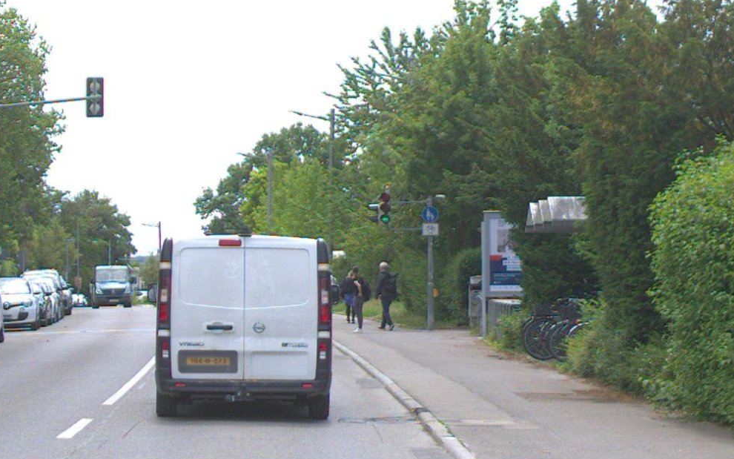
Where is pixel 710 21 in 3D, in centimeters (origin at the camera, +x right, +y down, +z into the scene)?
(419, -253, 3124)

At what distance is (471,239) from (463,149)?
282 cm

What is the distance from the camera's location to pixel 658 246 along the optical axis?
31969 millimetres

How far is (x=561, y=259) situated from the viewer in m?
48.2

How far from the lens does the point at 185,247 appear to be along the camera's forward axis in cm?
2553

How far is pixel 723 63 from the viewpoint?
100ft

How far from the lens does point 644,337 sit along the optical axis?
32471 millimetres

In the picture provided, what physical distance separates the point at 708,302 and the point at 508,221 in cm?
3340

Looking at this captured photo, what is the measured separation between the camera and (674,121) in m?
30.9

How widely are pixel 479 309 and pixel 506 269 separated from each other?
9224 millimetres

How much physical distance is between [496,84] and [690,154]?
37837 mm

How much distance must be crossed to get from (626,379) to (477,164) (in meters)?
34.2

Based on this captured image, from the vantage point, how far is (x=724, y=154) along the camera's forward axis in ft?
101

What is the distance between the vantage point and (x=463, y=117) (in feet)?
226

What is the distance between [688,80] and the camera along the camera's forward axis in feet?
105

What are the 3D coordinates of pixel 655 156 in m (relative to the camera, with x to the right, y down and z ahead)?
(3.71, -0.93, 32.92)

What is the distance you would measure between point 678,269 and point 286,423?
179 inches

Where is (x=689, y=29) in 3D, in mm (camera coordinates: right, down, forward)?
(3933, -2426, 31291)

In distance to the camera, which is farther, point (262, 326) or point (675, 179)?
point (675, 179)

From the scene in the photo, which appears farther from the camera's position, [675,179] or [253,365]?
[675,179]
